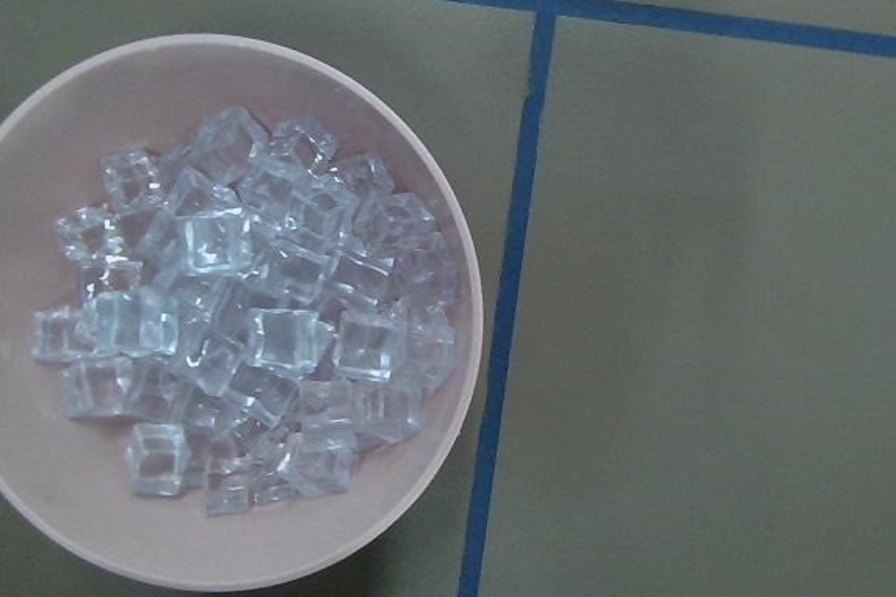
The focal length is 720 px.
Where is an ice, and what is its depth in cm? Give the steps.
Pixel: (158, 455)
Endpoints: (154, 493), (159, 425)
Size in the image = sqrt((159 - 154)^2 + (493 - 425)^2) = 68 px
Physical size ≈ 2.9 cm
Depth = focal length * physical size / size in the image = 720 * 2.9 / 68 = 30.7 cm
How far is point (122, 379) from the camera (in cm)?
30.7
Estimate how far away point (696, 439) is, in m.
0.356
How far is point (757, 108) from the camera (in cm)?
34.8
